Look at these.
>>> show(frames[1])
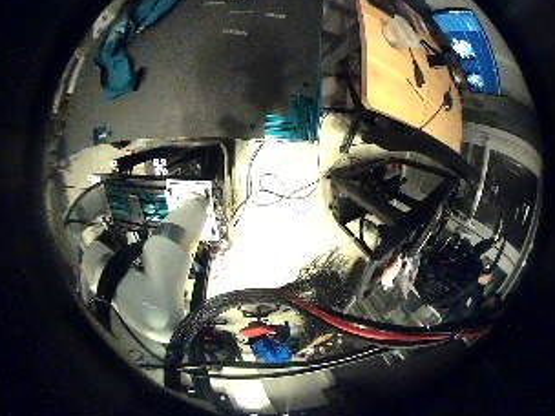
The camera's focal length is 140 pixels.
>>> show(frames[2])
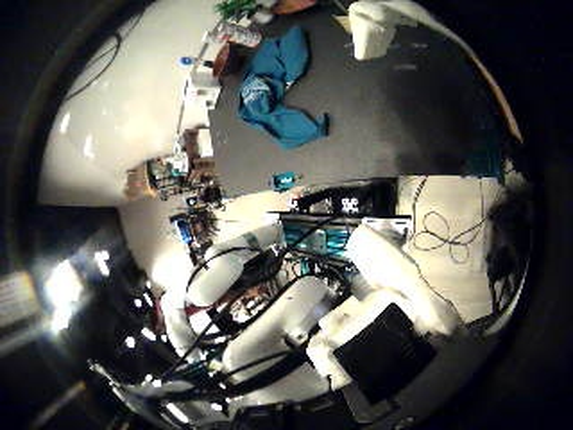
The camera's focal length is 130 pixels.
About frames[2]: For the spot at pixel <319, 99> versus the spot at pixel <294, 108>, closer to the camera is the spot at pixel <319, 99>.
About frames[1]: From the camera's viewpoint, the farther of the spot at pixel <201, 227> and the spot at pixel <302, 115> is the spot at pixel <201, 227>.
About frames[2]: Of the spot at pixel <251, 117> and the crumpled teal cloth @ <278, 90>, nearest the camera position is the crumpled teal cloth @ <278, 90>.
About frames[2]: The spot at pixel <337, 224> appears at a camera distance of 418 mm.
